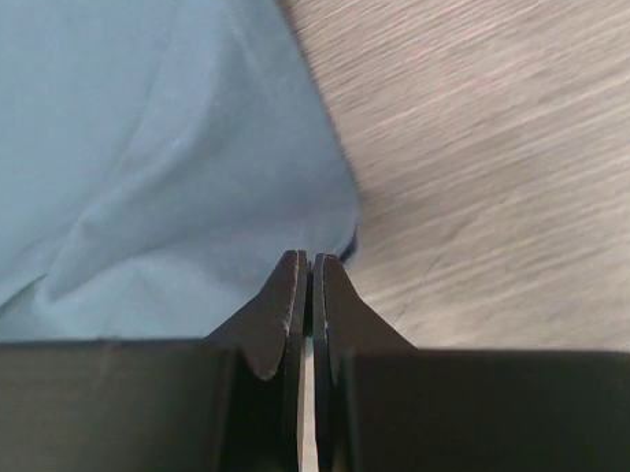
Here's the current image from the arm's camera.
spatial distance pixel (55, 7) to pixel (492, 28) (millimetres) = 224
spatial distance pixel (169, 231) to pixel (586, 257) (millimetres) = 190
spatial distance pixel (269, 103) to pixel (118, 281) (millimetres) = 114
